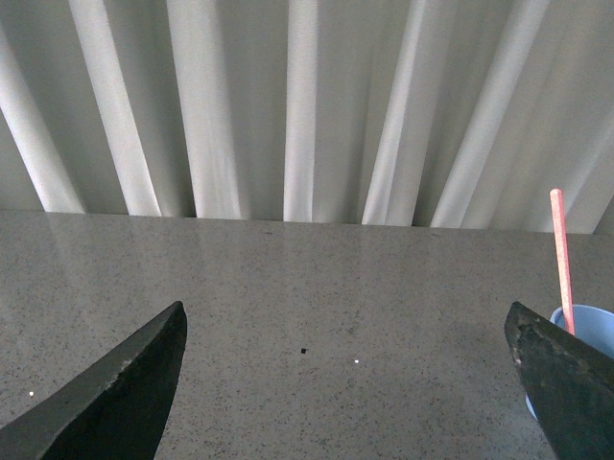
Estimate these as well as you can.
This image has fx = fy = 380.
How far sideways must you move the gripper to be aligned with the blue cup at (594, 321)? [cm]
right by 25.5
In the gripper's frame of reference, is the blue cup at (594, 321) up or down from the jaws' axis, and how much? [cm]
down by 17.2
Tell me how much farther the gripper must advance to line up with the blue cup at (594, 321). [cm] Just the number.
18.4
